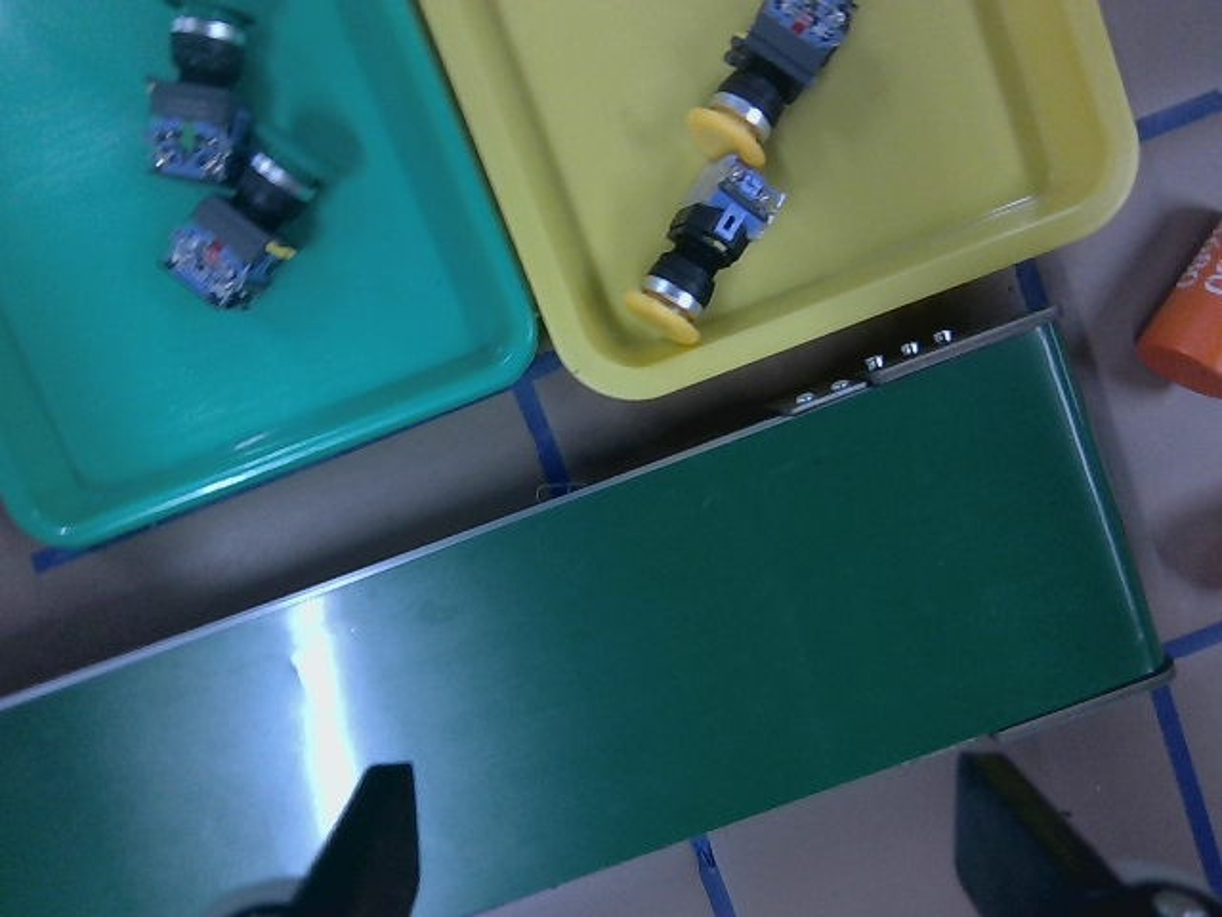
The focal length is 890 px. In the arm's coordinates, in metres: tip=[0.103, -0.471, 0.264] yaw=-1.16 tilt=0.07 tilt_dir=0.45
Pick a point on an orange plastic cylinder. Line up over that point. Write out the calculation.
Orange plastic cylinder: pixel (1180, 342)
Where the gripper would land: (648, 583)
Gap right in the picture ≈ 0.230 m
Gap up in the picture ≈ 0.094 m
Picture right, in the arm's axes = (cos(yaw), sin(yaw)) = (cos(-1.16), sin(-1.16)) = (0.399, -0.917)
Picture up, in the arm's axes = (-sin(yaw), cos(yaw)) = (0.917, 0.399)
Move = gap right × picture right + gap up × picture up = 0.230 × (0.399, -0.917) + 0.094 × (0.917, 0.399) = (0.178, -0.173) m
New position = tip + move = (0.103, -0.471) + (0.178, -0.173) = (0.281, -0.644) m
Length of the move = √(0.178² + (-0.173)²) = 0.248 m
Lined up already (within 0.02 m)? 0.248 ≥ 0.02, so no
